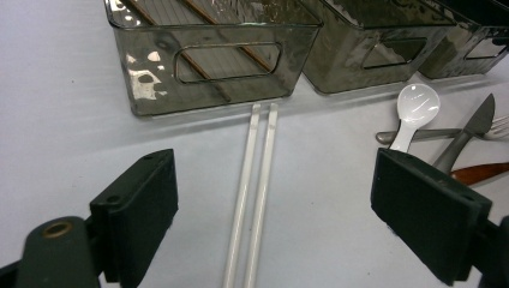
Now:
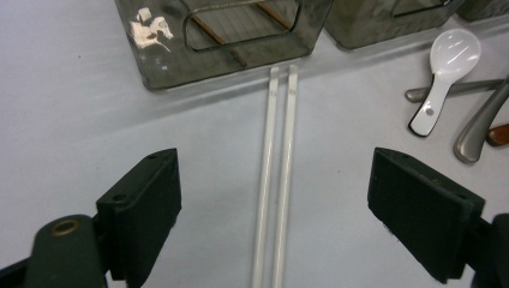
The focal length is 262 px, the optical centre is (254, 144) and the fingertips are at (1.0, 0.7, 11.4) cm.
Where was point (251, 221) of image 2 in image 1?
[223, 247]
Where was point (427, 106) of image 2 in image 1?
[395, 147]
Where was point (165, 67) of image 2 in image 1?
[153, 96]
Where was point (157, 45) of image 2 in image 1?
[149, 75]
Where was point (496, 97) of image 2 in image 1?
[455, 144]
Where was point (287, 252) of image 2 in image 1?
[257, 280]
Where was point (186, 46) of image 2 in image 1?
[175, 78]
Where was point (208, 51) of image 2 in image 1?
[195, 84]
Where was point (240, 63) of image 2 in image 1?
[225, 98]
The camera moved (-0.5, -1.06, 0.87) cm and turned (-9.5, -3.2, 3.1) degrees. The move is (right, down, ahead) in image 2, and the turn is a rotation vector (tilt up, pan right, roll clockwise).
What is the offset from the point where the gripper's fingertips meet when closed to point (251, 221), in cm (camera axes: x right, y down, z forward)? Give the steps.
Match in image 1: (223, 247)
Lens distortion: small
Without the rotation = (223, 247) rotated by (9.5, 3.2, -3.1) degrees = (243, 200)
Disparity in y = 200 − 221 = -21 px
Pixels from centre = 200 − 144 = 56 px
Depth = (focal length × move down − pixels from centre × move ahead) ÷ disparity = (262 × (-1.06) − 56 × 0.87) ÷ (-21) = (-277.72 − 48.72) ÷ (-21) = -326.44 ÷ (-21) = 15.5 cm
Right of the camera = (x − centre x) × depth ÷ focal length = (251 − 254) × 15.5 ÷ 262 = -0.2 cm
Down from the camera = (y − centre y) × depth ÷ focal length = (221 − 144) × 15.5 ÷ 262 = 4.6 cm
Offset = (right, down, depth) − fingertips = (-0.2, 4.6, 15.5) − (1.0, 0.7, 11.4) = (-1.2, 3.9, 4.1) cm
Between the fingers? no
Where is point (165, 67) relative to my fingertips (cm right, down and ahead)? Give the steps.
Match in image 1: (153, 96)
Lens distortion: small
Without the rotation = (153, 96) rotated by (9.5, 3.2, -3.1) degrees = (162, 56)
Disparity in y = 56 − 67 = -11 px
Pixels from centre = 56 − 144 = -88 px
Depth = (focal length × move down − pixels from centre × move ahead) ÷ disparity = (262 × (-1.06) − (-88) × 0.87) ÷ (-11) = (-277.72 − (-76.56)) ÷ (-11) = -201.16 ÷ (-11) = 18.3 cm
Right of the camera = (x − centre x) × depth ÷ focal length = (165 − 254) × 18.3 ÷ 262 = -6.2 cm
Down from the camera = (y − centre y) × depth ÷ focal length = (67 − 144) × 18.3 ÷ 262 = -5.4 cm
Offset = (right, down, depth) − fingertips = (-6.2, -5.4, 18.3) − (1.0, 0.7, 11.4) = (-7.2, -6.1, 6.9) cm
Between the fingers? no
